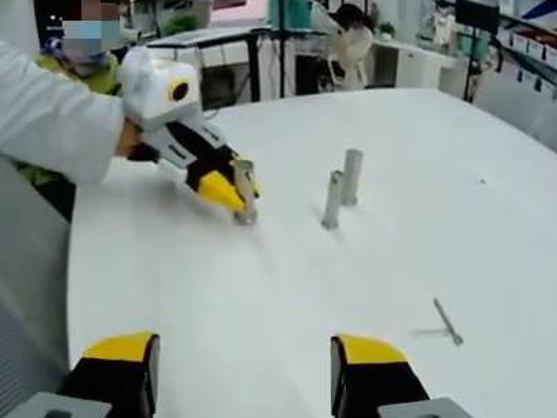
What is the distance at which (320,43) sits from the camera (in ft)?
7.31

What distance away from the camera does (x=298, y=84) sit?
2.31 metres

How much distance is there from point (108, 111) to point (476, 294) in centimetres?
43.0

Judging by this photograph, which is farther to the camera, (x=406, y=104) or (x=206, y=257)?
(x=406, y=104)

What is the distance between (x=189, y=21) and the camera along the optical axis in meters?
2.42

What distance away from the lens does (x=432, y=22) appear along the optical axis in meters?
3.89

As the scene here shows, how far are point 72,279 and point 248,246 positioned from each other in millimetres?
181

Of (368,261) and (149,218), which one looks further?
(149,218)

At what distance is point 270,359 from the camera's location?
188 millimetres

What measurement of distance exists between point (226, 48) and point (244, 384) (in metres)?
1.99

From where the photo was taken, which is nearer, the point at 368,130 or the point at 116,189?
the point at 116,189

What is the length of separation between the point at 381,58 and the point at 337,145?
12.116 feet

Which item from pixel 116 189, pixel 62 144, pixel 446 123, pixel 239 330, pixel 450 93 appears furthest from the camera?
pixel 450 93

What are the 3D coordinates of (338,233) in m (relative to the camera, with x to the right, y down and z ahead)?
(0.063, 0.025, 0.299)

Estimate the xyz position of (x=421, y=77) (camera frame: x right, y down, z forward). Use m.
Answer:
(1.692, -1.472, 2.838)

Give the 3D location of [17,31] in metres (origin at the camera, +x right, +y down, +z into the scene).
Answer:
(-3.584, -2.626, 2.284)

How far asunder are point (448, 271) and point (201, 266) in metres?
0.24

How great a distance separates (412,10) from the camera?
13.022 ft

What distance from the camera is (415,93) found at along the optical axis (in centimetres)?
87.1

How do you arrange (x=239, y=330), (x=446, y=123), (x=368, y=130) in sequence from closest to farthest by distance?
(x=239, y=330)
(x=368, y=130)
(x=446, y=123)

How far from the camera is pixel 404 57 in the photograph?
290.6 centimetres

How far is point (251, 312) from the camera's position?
0.22 m

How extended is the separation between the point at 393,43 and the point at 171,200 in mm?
3928
